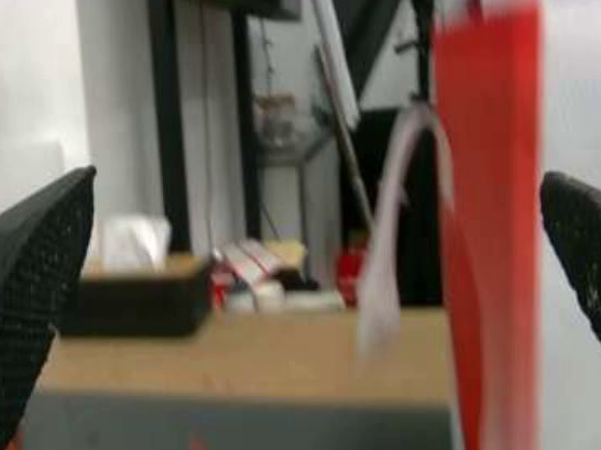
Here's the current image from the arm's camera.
bag visible? Format: JSON
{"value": true}
How far into the scene is the spot at (550, 445), counting from the camera? Give it in cm. Format: JSON
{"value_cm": 18.6}
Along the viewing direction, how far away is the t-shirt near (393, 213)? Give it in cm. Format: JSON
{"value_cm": null}
